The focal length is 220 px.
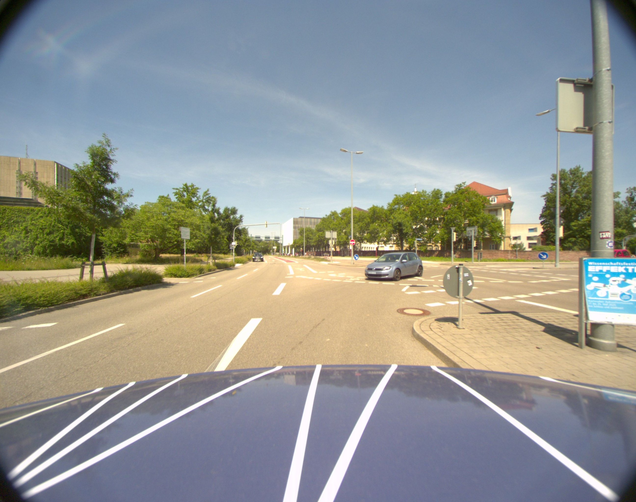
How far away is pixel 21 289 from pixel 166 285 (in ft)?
19.1

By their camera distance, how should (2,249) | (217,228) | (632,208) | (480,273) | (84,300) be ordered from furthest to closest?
(632,208)
(2,249)
(217,228)
(480,273)
(84,300)

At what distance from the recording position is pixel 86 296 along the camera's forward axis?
7790 mm

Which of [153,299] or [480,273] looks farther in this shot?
[480,273]

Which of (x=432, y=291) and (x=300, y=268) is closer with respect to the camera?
(x=432, y=291)

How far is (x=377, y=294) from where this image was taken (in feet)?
28.6

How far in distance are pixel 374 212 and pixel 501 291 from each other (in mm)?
62219

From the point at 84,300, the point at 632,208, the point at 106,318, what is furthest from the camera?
the point at 632,208

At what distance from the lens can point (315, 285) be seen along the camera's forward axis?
10981 millimetres

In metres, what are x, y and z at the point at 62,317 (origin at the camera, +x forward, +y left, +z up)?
(6.27, 7.21, -1.79)

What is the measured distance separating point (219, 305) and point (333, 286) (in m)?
5.19

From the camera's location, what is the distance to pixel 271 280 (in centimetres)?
1365

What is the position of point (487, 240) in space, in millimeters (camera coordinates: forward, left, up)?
(63821, -48005, 3629)

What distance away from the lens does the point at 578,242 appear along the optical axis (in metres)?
48.7

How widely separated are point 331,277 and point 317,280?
1.55 meters

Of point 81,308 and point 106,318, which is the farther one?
point 81,308

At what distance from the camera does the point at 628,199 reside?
153ft

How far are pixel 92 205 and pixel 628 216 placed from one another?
8014 cm

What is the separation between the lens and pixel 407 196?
59590 millimetres

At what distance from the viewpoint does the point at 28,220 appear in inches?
903

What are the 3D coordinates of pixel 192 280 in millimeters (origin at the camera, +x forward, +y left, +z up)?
(14444, 8204, -1730)

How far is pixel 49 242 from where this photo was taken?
75.0 ft

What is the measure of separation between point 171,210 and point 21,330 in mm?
23980
